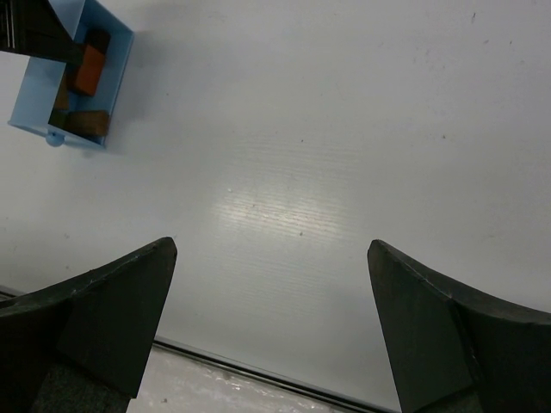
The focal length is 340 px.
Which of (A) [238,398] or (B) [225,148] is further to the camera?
(B) [225,148]

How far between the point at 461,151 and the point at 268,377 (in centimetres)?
27.8

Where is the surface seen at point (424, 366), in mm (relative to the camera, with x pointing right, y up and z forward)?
(38, -44, 89)

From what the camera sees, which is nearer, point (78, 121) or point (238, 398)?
point (238, 398)

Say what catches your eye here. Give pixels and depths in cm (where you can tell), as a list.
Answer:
- dark block (97,40): 43.7 cm
- orange-red block (87,69)
- tan-brown block (87,122): 42.0 cm
- light blue box (41,84): 38.0 cm

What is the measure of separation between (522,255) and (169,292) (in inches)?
13.42

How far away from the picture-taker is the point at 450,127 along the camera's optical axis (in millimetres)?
309

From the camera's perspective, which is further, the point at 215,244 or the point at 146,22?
the point at 146,22

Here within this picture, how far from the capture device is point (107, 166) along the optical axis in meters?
0.42

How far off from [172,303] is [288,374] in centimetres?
14.5

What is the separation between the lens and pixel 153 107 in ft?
1.37

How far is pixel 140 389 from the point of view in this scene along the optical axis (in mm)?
356

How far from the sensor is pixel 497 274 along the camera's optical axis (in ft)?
0.92

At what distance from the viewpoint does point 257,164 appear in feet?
1.19

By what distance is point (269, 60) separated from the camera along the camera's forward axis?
37.8 centimetres

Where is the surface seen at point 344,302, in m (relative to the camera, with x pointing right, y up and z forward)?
(0.057, -0.092, 0.314)

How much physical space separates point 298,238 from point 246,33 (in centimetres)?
24.7

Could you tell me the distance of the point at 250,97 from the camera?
378 millimetres
